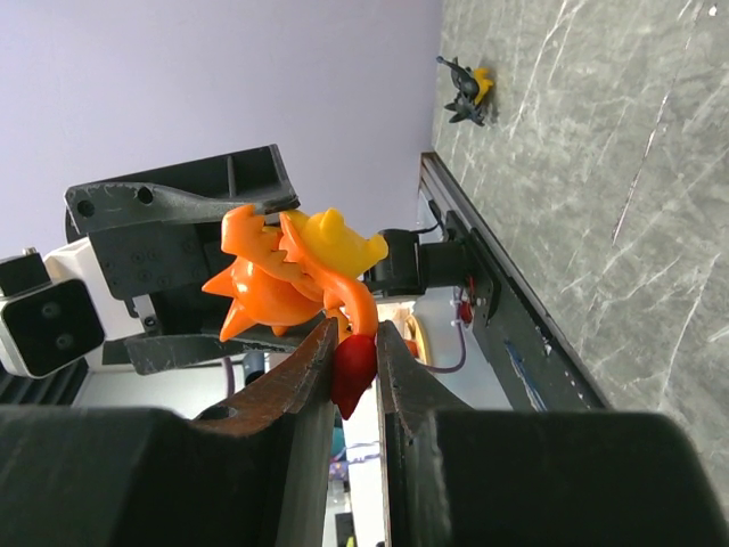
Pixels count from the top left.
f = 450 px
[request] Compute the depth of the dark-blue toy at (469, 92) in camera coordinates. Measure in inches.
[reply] 19.9 in.
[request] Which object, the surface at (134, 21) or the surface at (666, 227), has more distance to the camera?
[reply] The surface at (134, 21).
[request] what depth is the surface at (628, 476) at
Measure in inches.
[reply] 1.2 in.
